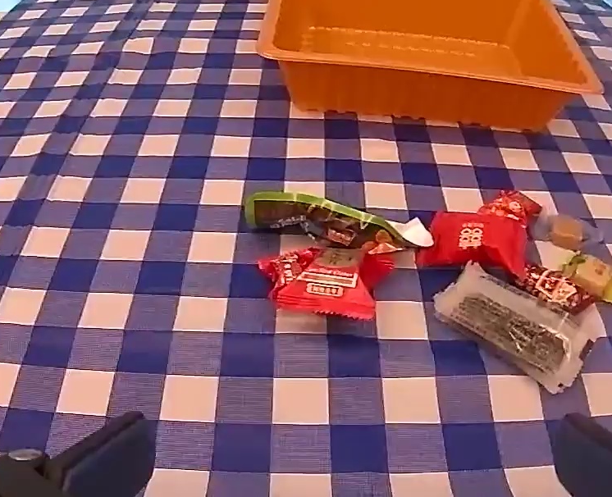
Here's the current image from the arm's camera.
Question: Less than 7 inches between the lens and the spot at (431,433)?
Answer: Nope.

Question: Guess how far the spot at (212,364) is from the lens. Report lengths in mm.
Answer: 316

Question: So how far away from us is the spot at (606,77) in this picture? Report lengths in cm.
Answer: 57.7

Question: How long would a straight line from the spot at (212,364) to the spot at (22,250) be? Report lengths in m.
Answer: 0.159

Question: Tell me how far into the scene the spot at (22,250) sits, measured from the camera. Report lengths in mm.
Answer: 372

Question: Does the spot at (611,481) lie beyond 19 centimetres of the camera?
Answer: Nope.

